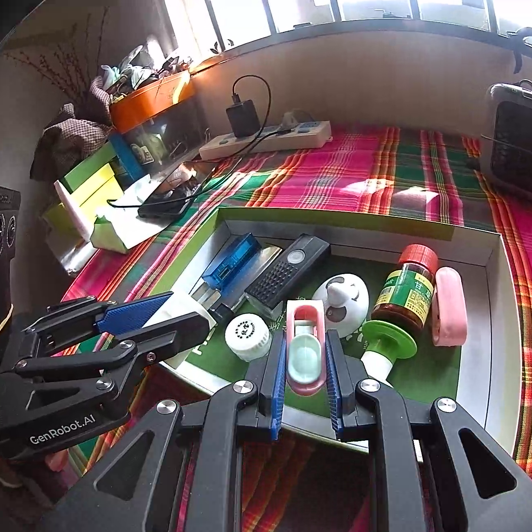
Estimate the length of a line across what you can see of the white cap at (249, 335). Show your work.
Real size ≈ 2.7 cm
Edge pixels: (230, 350), (266, 324)
Apparent size = √((266 - 230)² + (350 - 324)²) = 44 px
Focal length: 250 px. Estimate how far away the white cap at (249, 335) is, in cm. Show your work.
Depth = focal length × real size / apparent size = 250 × 2.7 / 44 = 15.3 cm
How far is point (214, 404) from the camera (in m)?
0.069
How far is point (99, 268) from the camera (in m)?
0.285
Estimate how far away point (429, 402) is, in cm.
11.7
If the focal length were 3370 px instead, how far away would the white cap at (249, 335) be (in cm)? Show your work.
Depth = focal length × real size / apparent size = 3370 × 2.7 / 44 = 206.8 cm
